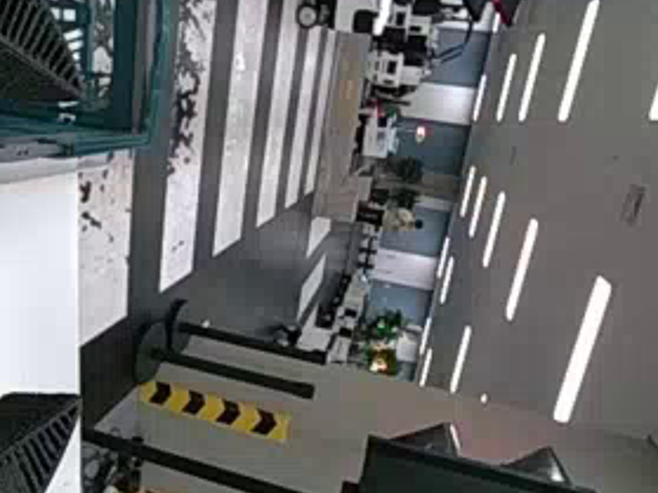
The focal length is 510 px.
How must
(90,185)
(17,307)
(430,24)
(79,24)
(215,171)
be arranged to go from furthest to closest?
(430,24) > (215,171) > (90,185) > (17,307) > (79,24)

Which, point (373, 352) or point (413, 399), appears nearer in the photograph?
point (413, 399)

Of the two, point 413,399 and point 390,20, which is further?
point 390,20

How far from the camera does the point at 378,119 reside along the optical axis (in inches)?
365.40

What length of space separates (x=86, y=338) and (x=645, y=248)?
341.7 centimetres

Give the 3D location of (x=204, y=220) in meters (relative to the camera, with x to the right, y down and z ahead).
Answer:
(-0.752, -0.156, 3.010)

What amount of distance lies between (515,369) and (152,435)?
4.334 m

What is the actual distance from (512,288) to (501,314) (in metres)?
0.572

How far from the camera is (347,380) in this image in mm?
3127

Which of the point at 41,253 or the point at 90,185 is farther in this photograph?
the point at 90,185

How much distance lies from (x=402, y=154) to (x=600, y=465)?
37.184ft

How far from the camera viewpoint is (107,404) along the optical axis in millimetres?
2271

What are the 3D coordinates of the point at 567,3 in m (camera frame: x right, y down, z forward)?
(3.077, -3.172, 6.993)

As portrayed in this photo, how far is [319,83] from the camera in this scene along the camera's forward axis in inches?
219.45

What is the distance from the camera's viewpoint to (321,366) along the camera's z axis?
3.244 meters

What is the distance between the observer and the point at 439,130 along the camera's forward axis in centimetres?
1326.7

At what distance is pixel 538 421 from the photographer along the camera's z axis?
3.059 metres

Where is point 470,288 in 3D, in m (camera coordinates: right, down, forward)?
(2.497, 0.762, 9.466)

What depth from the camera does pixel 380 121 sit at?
9347 mm

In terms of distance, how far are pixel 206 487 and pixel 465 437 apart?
54.33 inches

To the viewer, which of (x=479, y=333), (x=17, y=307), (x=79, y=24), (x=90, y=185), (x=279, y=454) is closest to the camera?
(x=79, y=24)

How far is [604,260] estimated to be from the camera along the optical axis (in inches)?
162.43

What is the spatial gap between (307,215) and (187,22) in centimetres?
423.7
